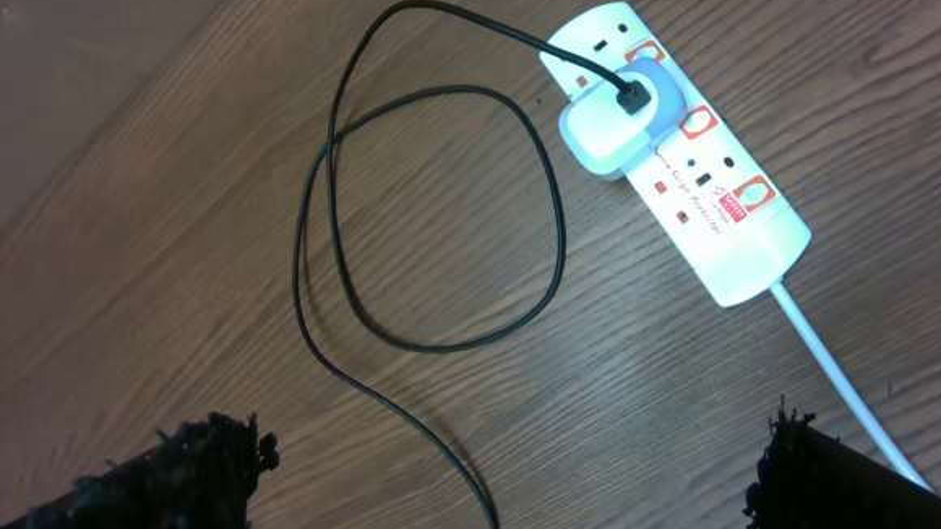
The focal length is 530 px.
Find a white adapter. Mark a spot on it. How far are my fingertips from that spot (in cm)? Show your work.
Where the fingertips would meet: at (513, 445), depth ≈ 9.5 cm
White adapter: at (669, 146), depth ≈ 31.7 cm
Forward = object depth − fingertip depth = 31.7 − 9.5 = 22.2 cm
Right of the fingertips ≈ 9.3 cm
Down from the fingertips ≈ -9.8 cm
Total distance = √(forward² + right² + down²) = √(22.2² + 9.3² + (-9.8)²) = 26.0 cm
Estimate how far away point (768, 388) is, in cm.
31.6
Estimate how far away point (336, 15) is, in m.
0.441
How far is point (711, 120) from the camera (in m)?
0.314
